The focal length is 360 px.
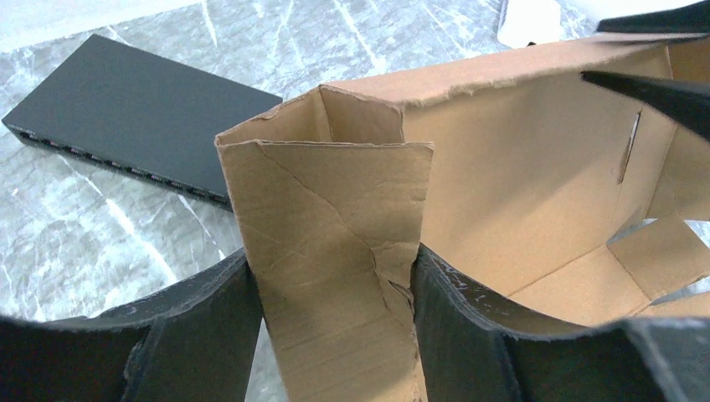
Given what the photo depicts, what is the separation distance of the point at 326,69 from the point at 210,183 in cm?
17.7

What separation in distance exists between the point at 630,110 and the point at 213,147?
0.29 meters

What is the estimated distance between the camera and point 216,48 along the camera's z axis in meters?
0.34

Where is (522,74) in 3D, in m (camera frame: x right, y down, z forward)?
(0.074, -0.057, 0.158)

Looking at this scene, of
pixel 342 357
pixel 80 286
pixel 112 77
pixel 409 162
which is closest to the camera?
pixel 409 162

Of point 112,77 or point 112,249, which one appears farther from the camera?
point 112,77

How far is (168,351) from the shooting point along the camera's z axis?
0.06m

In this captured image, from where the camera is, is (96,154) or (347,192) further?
(96,154)

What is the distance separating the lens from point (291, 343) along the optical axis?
12.9cm

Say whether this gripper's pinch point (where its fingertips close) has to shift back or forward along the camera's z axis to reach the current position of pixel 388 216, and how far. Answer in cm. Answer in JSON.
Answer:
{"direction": "back", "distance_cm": 3.6}

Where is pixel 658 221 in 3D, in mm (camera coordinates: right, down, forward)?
(266, 16, 313)

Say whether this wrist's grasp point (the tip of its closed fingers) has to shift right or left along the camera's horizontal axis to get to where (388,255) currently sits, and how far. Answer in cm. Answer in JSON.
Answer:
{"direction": "right", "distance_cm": 1.8}

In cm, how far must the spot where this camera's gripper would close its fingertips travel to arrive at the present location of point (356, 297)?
2.7

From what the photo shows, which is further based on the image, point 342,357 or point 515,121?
point 515,121

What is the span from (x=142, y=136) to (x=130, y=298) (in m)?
0.11

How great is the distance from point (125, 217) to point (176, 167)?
0.162ft

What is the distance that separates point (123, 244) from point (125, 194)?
0.04 m

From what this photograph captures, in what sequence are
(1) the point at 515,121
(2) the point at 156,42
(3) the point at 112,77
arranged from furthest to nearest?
(2) the point at 156,42 → (3) the point at 112,77 → (1) the point at 515,121

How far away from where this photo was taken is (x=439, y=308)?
8.9 centimetres

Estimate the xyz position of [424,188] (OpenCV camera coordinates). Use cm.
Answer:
(2.1, -0.5, 11.0)

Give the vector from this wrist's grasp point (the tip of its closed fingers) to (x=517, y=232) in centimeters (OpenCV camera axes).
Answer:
(11.9, 0.3, 9.9)

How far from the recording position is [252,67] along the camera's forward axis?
33.7 cm

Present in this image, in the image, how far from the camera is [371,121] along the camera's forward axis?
5.24 inches

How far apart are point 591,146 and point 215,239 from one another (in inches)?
10.51

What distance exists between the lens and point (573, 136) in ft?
0.75

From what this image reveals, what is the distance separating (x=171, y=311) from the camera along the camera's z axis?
74mm

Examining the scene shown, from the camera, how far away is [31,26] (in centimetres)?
29.6
